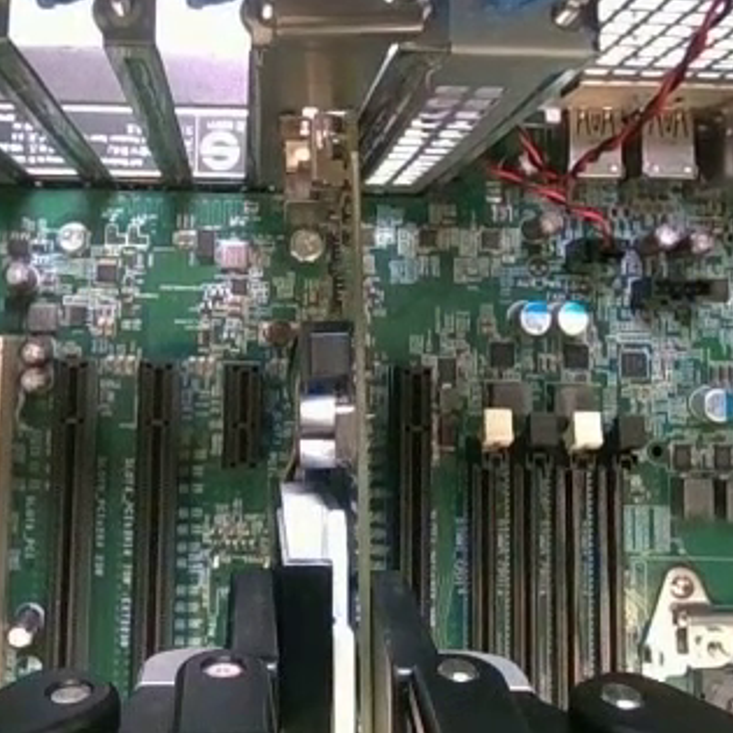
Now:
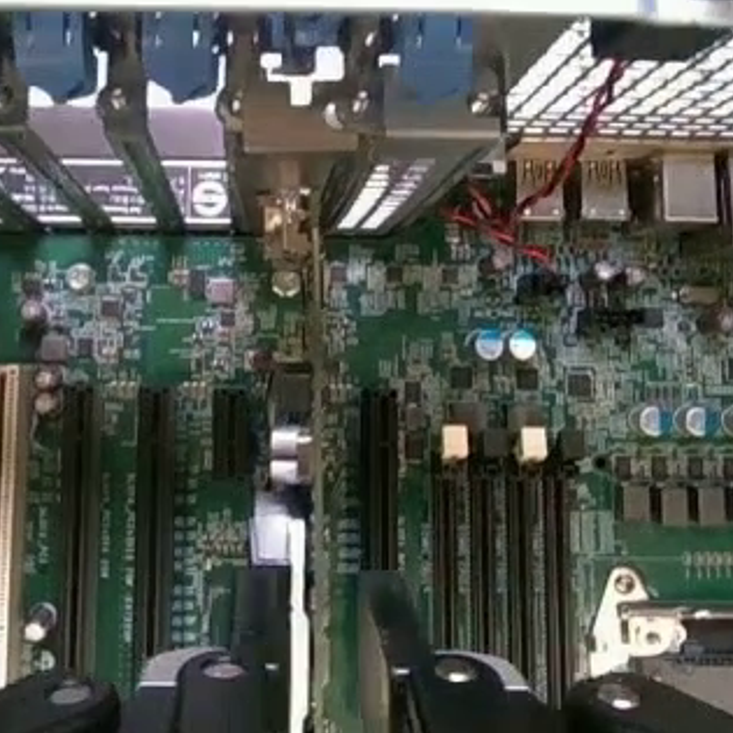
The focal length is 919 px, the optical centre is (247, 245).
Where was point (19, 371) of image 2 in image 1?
[4, 343]
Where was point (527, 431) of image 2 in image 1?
[579, 416]
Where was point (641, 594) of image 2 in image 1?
[700, 598]
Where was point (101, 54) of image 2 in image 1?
out of view
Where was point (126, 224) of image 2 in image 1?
[127, 178]
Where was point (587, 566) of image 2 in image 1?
[640, 567]
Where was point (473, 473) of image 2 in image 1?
[516, 462]
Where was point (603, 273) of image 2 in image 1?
[665, 238]
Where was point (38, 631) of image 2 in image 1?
[23, 635]
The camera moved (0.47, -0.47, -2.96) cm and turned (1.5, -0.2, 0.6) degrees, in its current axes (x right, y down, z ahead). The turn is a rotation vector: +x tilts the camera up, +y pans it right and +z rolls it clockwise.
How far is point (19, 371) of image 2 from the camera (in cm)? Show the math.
Same point in image 1: (4, 343)
Lens distortion: small
Corrected for the turn = (4, 343) rotated by (-1.5, 0.2, -0.6) degrees = (8, 370)
Shift in x = 8 - 19 = -11 px
Pixels from centre = 8 - 247 = -239 px
Depth = (focal length * move right - pixels from centre * move ahead) / shift = (919 * 0.47 - (-239) * (-2.96)) / (-11) = (431.93 - 707.44) / (-11) = -275.51 / (-11) = 25.0 cm
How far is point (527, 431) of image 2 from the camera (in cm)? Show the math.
Same point in image 1: (579, 416)
Lens distortion: small
Corrected for the turn = (579, 416) rotated by (-1.5, 0.2, -0.6) degrees = (586, 438)
Shift in x = 586 - 527 = 59 px
Pixels from centre = 586 - 247 = 339 px
Depth = (focal length * move right - pixels from centre * move ahead) / shift = (919 * 0.47 - 339 * (-2.96)) / 59 = (431.93 - (-1003.44)) / 59 = 1435.37 / 59 = 24.3 cm
